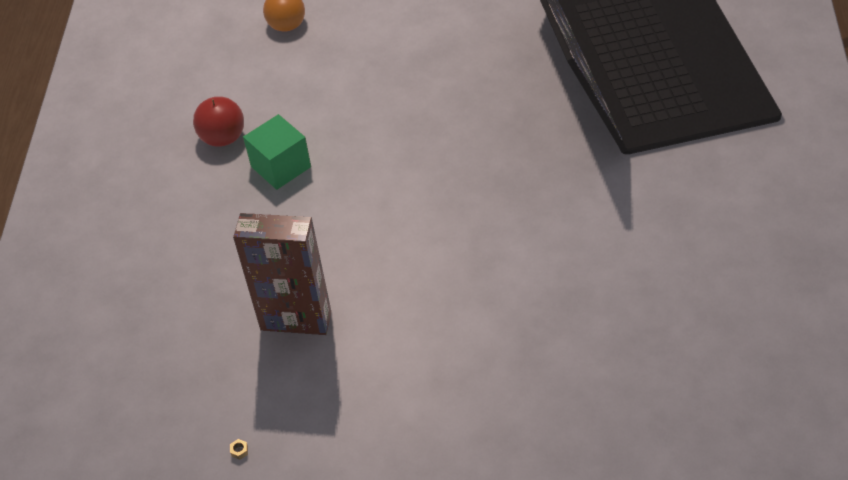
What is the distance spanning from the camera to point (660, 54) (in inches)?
71.88

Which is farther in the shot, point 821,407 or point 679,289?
point 679,289

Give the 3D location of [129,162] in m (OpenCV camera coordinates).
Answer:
(-0.416, -0.110, 1.778)

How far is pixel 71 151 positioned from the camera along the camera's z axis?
1799 millimetres

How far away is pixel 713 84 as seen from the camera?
5.847ft

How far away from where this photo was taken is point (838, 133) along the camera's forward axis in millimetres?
1725

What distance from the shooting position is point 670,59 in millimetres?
1818

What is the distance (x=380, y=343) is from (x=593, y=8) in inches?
26.11

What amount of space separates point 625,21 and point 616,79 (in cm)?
12.4

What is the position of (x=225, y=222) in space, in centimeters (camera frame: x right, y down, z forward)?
(-26.8, -2.4, 169.6)

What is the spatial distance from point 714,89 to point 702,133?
8.7cm

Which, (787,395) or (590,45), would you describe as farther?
(590,45)

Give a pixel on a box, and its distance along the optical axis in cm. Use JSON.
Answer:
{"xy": [283, 273], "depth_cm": 147.7}

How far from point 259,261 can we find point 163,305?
8.52 inches

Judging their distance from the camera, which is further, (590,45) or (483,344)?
(590,45)

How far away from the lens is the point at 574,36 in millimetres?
1842

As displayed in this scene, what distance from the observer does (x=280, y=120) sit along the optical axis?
1725 mm

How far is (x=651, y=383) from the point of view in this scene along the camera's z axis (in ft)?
4.91

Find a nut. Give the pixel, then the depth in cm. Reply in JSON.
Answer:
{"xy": [237, 445], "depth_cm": 147.4}
